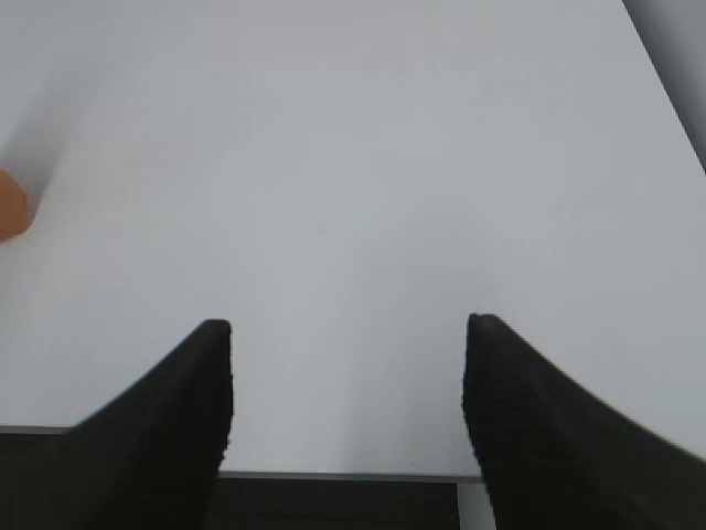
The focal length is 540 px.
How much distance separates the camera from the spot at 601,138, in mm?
472 millimetres
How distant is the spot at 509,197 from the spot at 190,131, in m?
0.292 metres
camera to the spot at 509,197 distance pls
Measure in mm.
440 millimetres
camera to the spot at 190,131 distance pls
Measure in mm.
504 millimetres
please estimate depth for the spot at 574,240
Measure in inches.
16.2 inches
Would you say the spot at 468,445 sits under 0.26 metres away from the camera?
no
